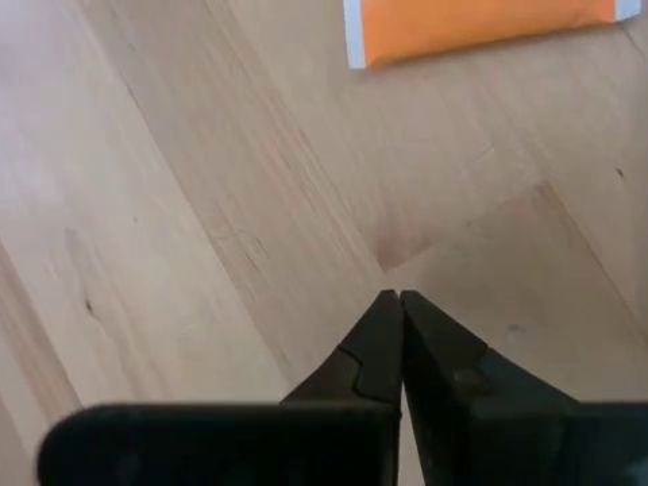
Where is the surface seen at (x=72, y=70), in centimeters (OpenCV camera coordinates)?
(-8.9, -6.1, 16.4)

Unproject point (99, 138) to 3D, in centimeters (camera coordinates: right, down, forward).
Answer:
(-7.8, -3.7, 16.1)

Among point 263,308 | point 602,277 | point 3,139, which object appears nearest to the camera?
point 602,277

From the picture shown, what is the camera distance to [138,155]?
0.154 m

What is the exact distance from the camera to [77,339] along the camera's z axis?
0.582 feet

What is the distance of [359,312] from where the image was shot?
0.123 m

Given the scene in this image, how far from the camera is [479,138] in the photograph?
0.341 ft

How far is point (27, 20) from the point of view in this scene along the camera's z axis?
0.171 m

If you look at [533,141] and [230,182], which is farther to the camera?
[230,182]

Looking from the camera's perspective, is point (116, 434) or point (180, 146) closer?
point (116, 434)

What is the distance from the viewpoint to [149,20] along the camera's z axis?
14.6 cm

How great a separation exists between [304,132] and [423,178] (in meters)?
0.037

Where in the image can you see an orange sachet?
(473, 26)

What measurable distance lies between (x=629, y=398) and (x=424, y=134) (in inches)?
3.12

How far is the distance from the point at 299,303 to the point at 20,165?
131 millimetres

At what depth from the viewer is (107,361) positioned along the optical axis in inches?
6.73

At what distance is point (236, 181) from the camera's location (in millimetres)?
137

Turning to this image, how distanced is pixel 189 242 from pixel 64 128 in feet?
0.227
